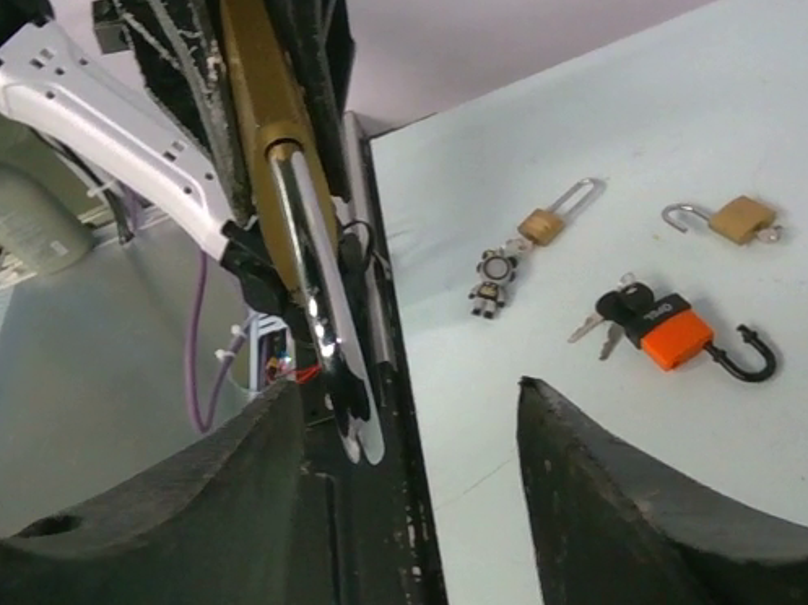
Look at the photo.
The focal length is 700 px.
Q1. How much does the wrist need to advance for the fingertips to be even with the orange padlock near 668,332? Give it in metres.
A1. 0.205 m

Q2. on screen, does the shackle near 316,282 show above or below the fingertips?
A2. above

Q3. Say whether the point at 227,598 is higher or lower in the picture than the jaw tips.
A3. lower

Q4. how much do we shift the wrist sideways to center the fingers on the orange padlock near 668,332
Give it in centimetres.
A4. right by 17.4 cm

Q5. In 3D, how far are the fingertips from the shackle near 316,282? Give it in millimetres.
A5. 36 mm

